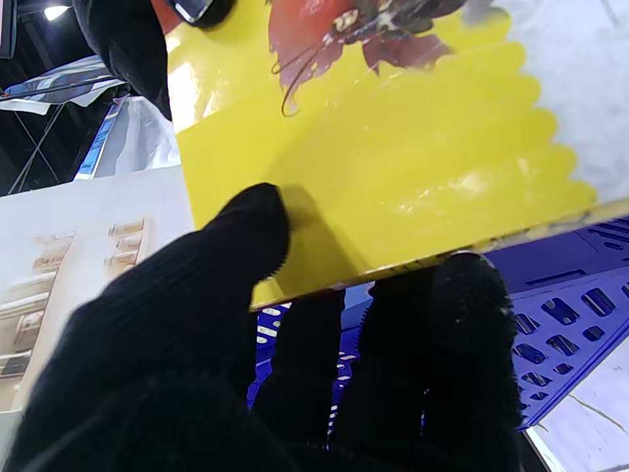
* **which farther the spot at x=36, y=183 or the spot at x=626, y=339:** The spot at x=36, y=183
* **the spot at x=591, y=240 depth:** 200 millimeters
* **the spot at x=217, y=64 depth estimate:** 129 millimeters
